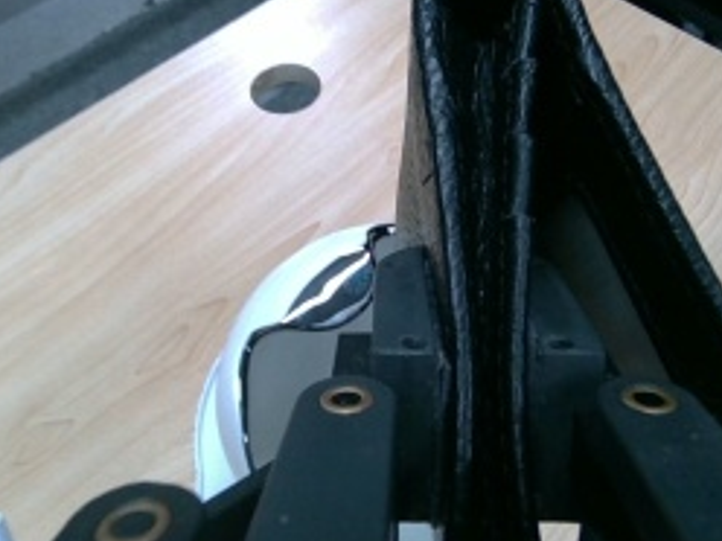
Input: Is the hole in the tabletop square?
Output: No, the hole in the tabletop is round.
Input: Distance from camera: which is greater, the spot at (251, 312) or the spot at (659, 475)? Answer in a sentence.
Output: As for the spot at (251, 312) and the spot at (659, 475), the farther away is the spot at (251, 312).
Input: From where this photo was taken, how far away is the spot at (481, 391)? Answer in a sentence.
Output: The spot at (481, 391) appears at a camera distance of 0.081 m.
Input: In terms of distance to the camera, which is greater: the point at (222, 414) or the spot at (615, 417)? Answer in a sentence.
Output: Measured from the camera, the farther of the point at (222, 414) and the spot at (615, 417) is the point at (222, 414).
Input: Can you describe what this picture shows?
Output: A black gripper holds an upright dark object with rough edges above a light wood-grain table, with a white rounded object partly hidden behind it.
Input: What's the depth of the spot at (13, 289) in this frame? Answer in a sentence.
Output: The photo places the spot at (13, 289) at a depth of 0.372 m.
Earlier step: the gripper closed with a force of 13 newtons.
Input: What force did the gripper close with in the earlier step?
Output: The gripper closed with a force of 13 newtons.
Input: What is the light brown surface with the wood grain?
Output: A tabletop
